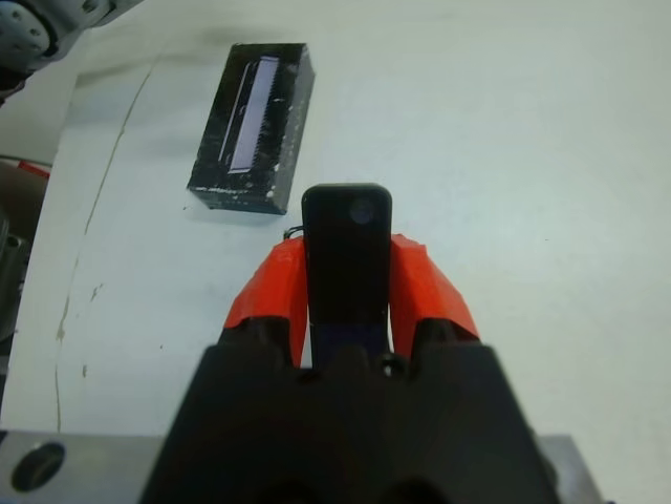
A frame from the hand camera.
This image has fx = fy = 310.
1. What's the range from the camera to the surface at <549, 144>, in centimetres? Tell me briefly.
From where the picture was taken, the surface at <549, 144> is about 18.3 cm away.
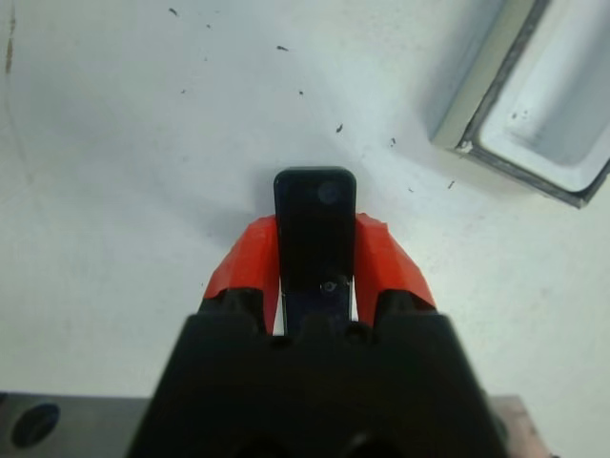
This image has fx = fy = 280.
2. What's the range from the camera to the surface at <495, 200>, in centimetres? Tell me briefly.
From where the picture was taken, the surface at <495, 200> is about 10.6 cm away.
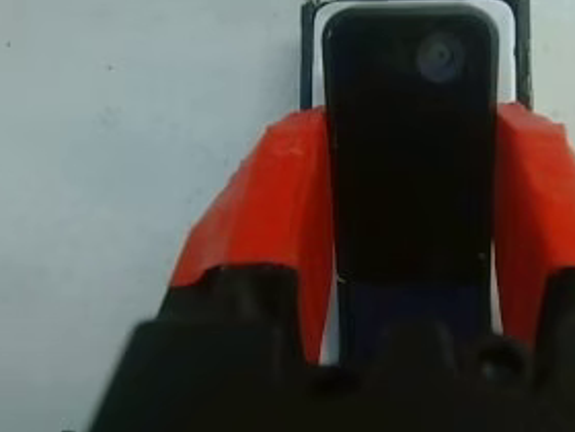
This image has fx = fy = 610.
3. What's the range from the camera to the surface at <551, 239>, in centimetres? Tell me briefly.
From where the picture was taken, the surface at <551, 239> is about 7.3 cm away.
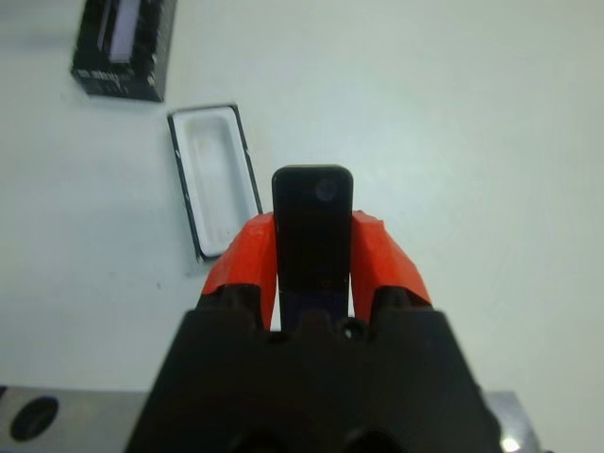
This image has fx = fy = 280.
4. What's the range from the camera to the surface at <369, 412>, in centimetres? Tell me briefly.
From where the picture was taken, the surface at <369, 412> is about 4.3 cm away.
